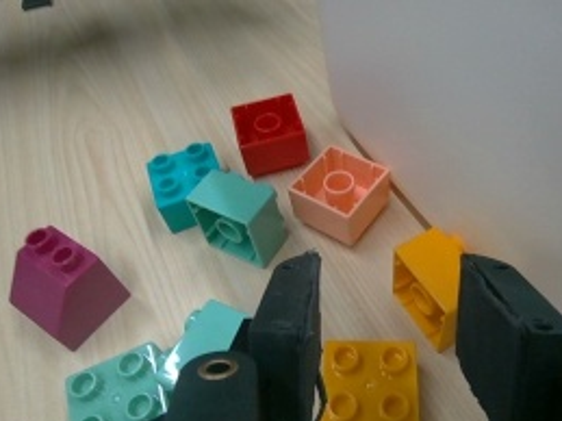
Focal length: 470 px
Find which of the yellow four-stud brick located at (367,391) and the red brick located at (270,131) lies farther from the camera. the red brick
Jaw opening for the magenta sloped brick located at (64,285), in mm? 40 millimeters
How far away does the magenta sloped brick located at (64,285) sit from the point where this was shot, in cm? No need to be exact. 17 centimeters
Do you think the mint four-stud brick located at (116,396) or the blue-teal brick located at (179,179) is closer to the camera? the mint four-stud brick
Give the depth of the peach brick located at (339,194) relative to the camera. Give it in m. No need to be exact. 0.20 meters
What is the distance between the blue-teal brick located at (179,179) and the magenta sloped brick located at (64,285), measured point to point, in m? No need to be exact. 0.07 meters
